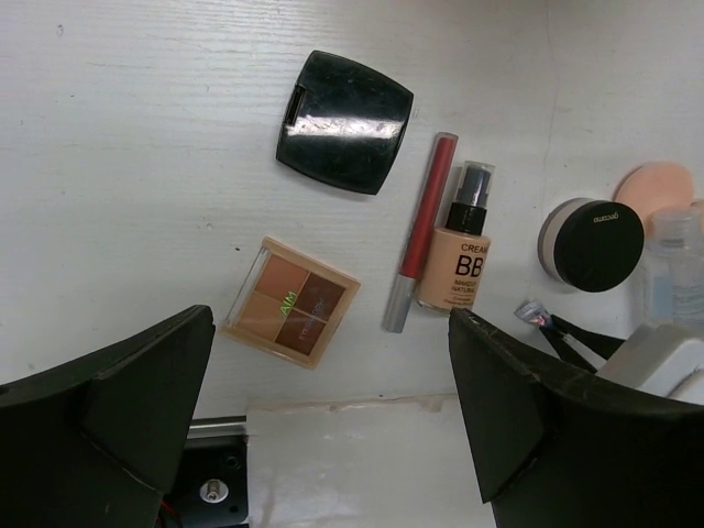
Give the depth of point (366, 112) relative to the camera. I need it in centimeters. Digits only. 24.0
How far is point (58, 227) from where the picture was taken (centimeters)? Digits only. 24.5
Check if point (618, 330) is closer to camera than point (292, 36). no
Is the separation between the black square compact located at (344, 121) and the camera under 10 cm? no
